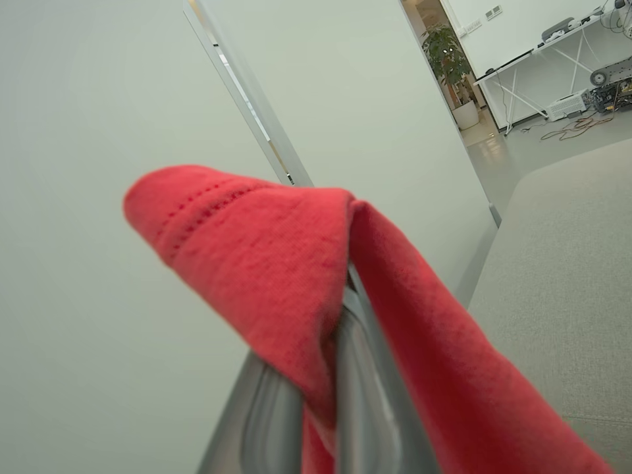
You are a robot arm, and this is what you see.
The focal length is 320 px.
shallower of the point at 370,39 and the point at 139,290: The point at 139,290
sensor-to-point at 12,187 distance: 16 inches
depth order the point at 47,51 vs the point at 586,232 - farther: The point at 586,232
